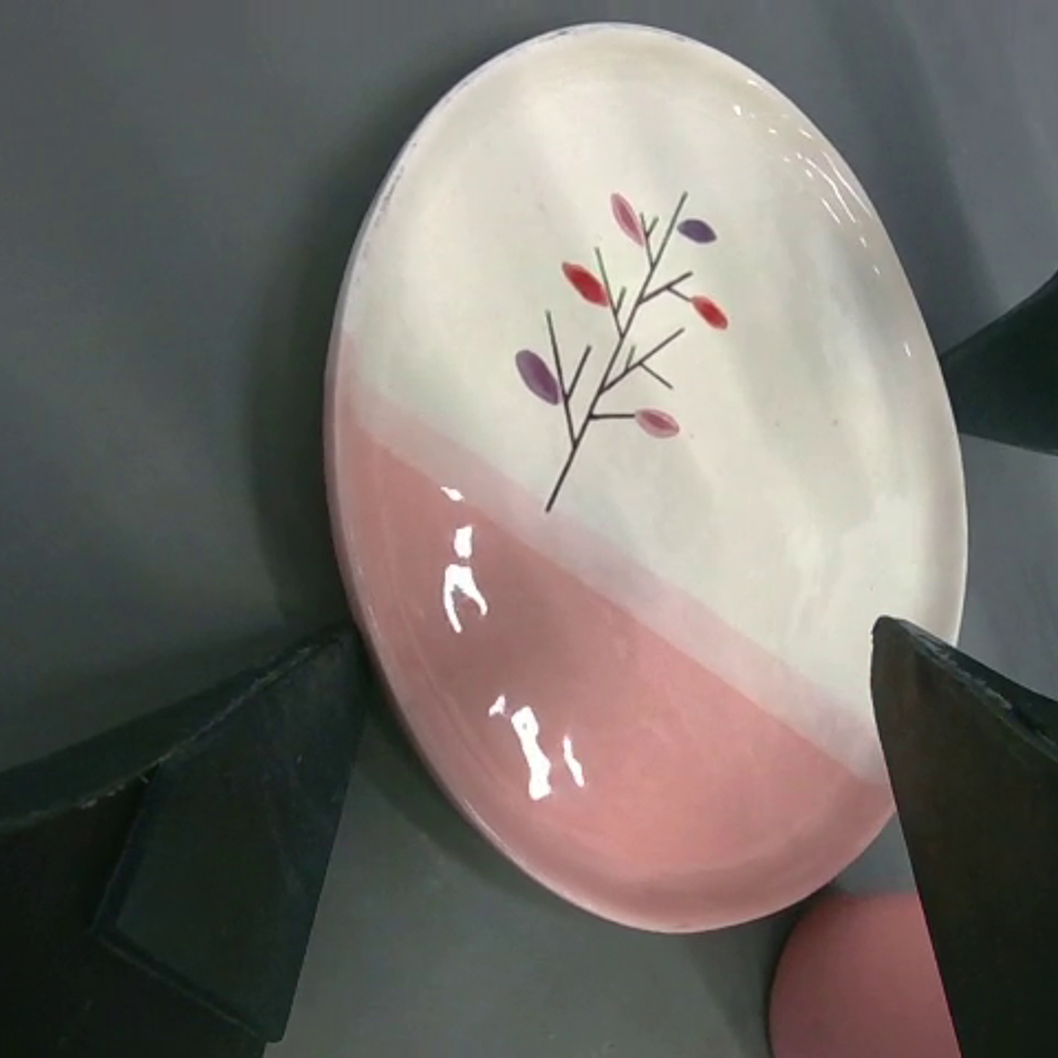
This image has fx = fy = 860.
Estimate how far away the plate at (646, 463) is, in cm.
18.7
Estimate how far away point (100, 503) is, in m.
0.13
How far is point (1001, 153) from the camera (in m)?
0.35
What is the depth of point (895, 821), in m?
0.26
